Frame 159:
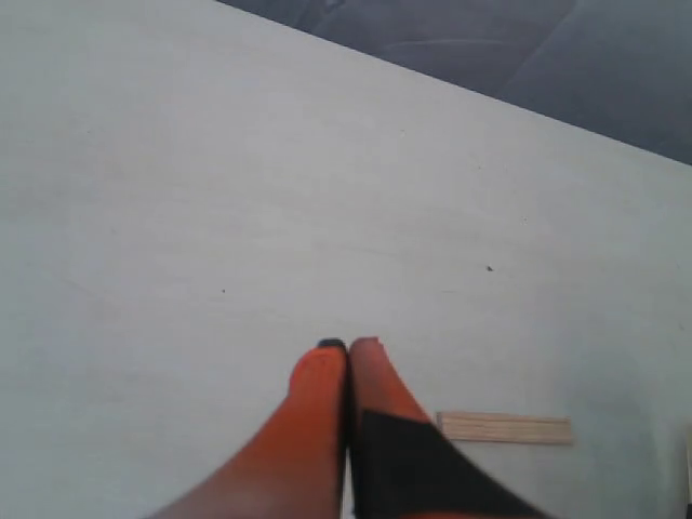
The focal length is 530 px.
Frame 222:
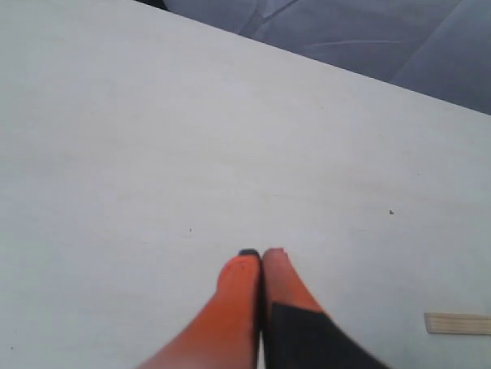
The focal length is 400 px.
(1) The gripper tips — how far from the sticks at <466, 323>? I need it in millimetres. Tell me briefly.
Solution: The gap is 368 millimetres.
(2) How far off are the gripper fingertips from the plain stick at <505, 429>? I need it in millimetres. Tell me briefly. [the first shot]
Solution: That's about 317 millimetres.
